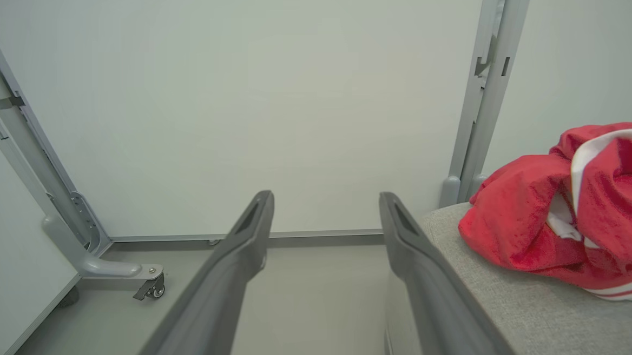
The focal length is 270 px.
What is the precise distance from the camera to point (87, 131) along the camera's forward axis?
603 millimetres

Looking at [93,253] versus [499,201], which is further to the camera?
[93,253]

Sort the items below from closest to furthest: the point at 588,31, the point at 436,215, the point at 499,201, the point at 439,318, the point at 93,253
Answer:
the point at 439,318 < the point at 499,201 < the point at 436,215 < the point at 588,31 < the point at 93,253

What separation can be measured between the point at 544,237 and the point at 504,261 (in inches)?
1.58

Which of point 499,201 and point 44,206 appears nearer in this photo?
point 499,201

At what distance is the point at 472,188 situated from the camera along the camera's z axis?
640 millimetres

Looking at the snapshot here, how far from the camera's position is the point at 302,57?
518 mm

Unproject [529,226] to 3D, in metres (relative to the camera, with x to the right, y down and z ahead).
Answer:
(0.192, 0.044, 0.232)

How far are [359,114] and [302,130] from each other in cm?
12.9

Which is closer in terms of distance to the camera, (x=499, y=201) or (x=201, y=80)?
(x=499, y=201)

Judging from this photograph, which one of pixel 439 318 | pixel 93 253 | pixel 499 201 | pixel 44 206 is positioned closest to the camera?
pixel 439 318

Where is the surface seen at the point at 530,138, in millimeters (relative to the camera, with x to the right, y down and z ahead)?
(480, -89, 580)

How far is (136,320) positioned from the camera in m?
0.625

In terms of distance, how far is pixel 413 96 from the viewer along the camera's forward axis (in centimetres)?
55.0

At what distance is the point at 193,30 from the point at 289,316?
0.633m

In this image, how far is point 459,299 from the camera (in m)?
0.062

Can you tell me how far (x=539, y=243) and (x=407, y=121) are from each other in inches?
15.17

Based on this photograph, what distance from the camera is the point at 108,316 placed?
0.636 m

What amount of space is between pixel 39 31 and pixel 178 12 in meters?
0.294

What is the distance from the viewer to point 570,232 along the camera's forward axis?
220 millimetres

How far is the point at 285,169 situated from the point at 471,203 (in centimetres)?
40.1

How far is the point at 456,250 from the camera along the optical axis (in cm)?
30.9

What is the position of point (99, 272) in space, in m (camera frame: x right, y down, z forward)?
(-0.538, 0.236, 0.643)
